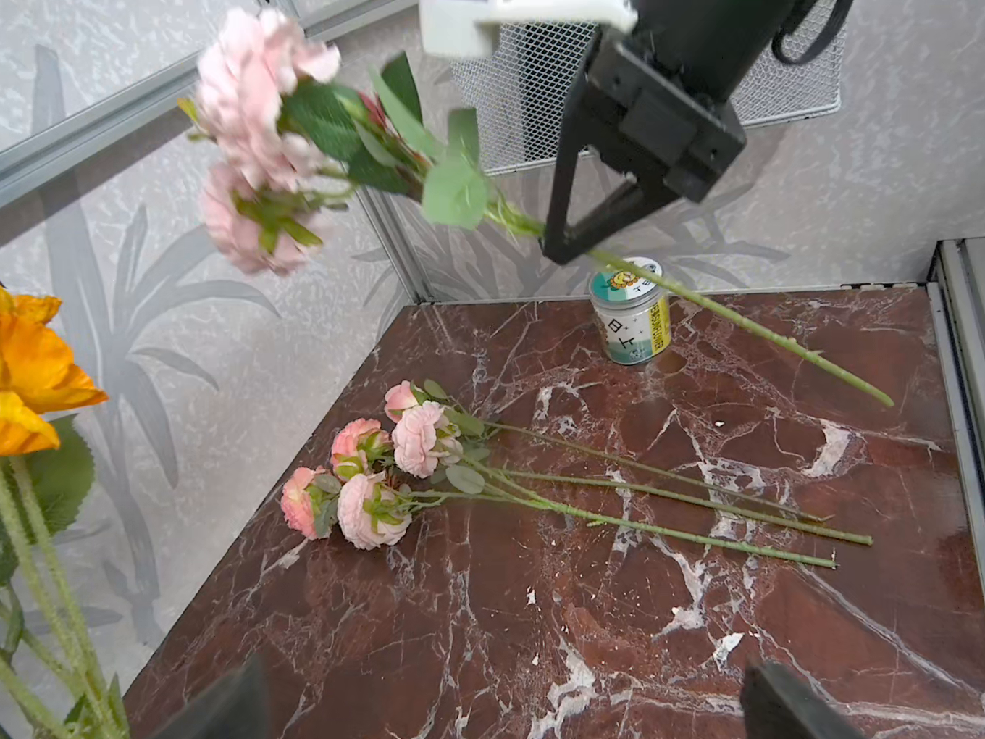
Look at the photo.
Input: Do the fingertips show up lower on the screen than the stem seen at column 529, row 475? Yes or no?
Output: Yes.
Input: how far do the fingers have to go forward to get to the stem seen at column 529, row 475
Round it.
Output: Around 37 cm forward.
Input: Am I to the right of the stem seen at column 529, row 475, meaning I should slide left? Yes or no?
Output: no
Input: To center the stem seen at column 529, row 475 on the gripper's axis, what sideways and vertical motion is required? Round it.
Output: The gripper should go 3 cm right and 20 cm down.
